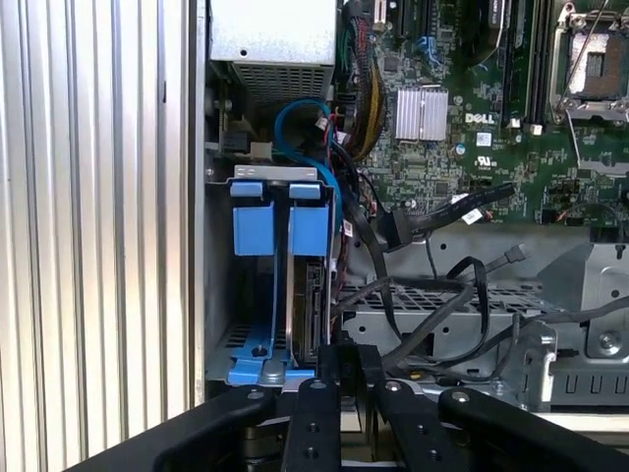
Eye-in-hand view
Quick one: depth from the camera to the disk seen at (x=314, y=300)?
The z-distance from the camera to the disk seen at (x=314, y=300) is 22.1 cm.
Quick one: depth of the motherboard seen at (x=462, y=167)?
The z-distance from the camera to the motherboard seen at (x=462, y=167) is 34.4 cm.
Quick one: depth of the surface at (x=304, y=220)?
The z-distance from the camera to the surface at (x=304, y=220) is 21.0 cm.
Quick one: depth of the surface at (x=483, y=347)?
The z-distance from the camera to the surface at (x=483, y=347) is 26.5 cm.
